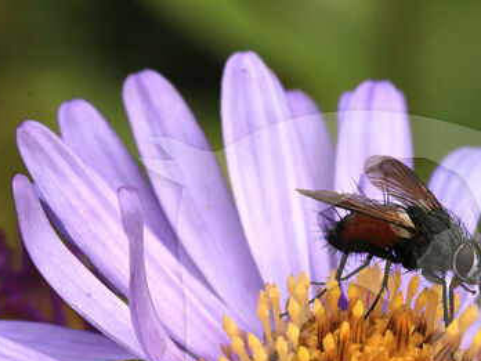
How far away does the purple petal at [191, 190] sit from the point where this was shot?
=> 0.067 metres.
